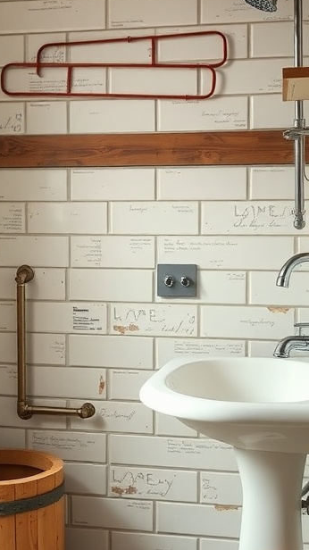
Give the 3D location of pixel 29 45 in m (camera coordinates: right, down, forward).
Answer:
(-0.45, -0.83, 3.15)

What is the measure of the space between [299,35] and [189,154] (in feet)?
1.83

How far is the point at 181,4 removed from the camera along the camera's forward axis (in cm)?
304

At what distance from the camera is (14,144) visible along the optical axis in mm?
3157

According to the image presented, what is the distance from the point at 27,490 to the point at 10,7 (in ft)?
5.61

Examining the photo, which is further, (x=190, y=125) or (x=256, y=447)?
(x=190, y=125)

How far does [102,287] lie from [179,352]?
0.36m

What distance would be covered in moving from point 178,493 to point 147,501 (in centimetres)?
12

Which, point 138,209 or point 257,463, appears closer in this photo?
point 257,463

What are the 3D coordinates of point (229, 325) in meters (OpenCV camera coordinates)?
(0.26, 0.18, 3.05)

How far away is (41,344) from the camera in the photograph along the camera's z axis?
10.4ft

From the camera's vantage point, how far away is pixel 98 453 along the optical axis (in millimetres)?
3158

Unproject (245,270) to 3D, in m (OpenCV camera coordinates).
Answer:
(0.31, -0.01, 3.04)

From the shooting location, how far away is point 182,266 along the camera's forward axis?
121 inches

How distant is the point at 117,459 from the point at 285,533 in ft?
2.74

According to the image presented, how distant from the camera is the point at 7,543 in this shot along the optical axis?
108 inches

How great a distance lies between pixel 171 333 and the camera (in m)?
3.09

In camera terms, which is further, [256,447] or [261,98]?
[261,98]

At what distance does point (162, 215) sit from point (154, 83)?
0.46 meters

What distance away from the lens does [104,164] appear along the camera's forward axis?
10.2ft

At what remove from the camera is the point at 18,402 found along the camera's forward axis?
3.18m
